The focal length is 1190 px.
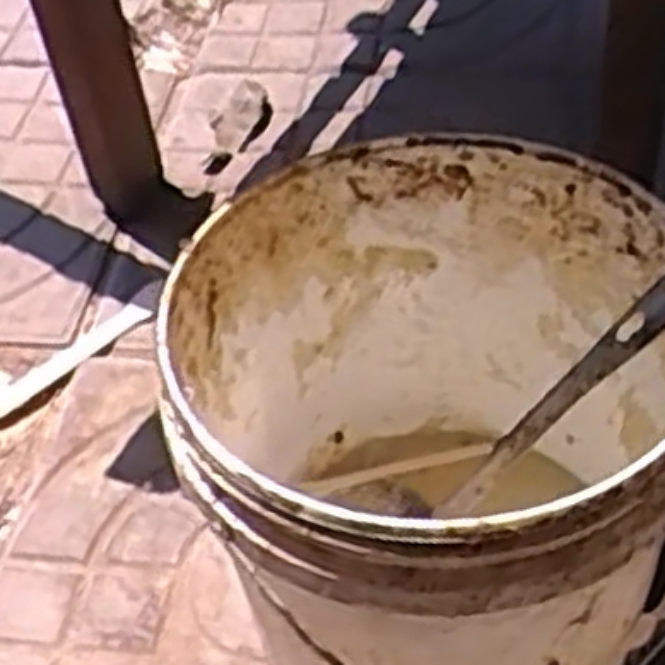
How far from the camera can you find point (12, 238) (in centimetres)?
82.7

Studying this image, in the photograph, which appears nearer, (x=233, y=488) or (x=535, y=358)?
(x=233, y=488)

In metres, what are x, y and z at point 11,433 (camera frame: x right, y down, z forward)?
(-0.190, 0.060, 0.713)

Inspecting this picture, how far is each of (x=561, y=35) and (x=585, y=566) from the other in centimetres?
59.0

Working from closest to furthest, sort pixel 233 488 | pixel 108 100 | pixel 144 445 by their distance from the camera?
pixel 233 488 → pixel 144 445 → pixel 108 100

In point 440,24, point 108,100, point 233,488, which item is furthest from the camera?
point 440,24

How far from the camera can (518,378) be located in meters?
0.614

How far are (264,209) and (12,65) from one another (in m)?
0.541

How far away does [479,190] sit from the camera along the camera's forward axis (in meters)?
0.539

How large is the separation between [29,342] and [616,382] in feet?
1.257

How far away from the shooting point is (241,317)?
0.528 meters

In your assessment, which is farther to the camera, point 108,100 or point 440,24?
point 440,24

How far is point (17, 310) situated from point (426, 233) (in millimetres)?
327

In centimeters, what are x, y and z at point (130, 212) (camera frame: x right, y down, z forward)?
(-13.9, -8.3, 83.1)

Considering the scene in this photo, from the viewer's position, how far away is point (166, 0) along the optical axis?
1.048 meters

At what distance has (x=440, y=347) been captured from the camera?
0.615m

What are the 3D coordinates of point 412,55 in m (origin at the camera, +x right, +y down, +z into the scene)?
(0.065, -0.224, 0.960)

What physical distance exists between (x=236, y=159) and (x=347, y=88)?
10.8 centimetres

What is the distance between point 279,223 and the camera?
0.526m

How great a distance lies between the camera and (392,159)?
53.1cm

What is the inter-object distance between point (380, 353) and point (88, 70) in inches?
11.46

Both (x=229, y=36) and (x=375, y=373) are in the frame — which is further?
(x=229, y=36)

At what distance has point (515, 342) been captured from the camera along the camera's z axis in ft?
1.962
